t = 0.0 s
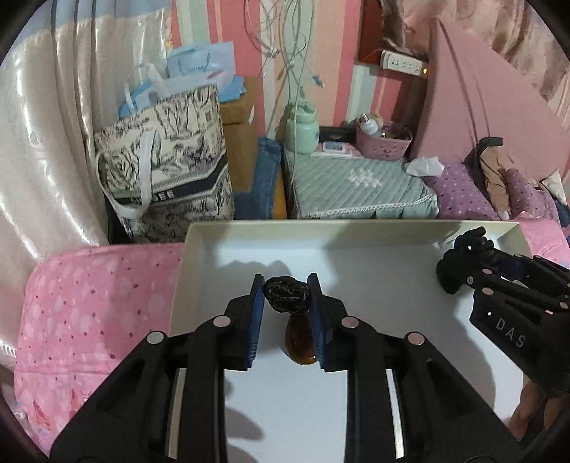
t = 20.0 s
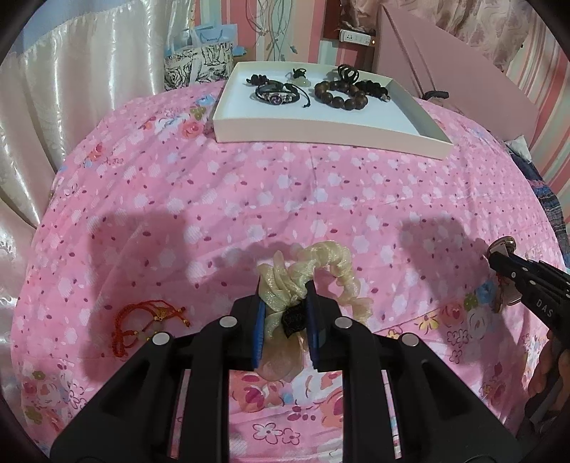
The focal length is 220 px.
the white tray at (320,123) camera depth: 9 inches
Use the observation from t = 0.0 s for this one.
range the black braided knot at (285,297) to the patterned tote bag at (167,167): 12 inches
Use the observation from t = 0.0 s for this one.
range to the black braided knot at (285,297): 4 inches
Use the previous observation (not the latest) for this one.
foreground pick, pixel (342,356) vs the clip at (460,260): Pixel (342,356)
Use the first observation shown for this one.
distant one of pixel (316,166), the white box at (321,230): Pixel (316,166)
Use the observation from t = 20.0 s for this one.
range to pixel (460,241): 7 inches
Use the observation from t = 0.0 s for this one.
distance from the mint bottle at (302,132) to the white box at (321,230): 23 inches
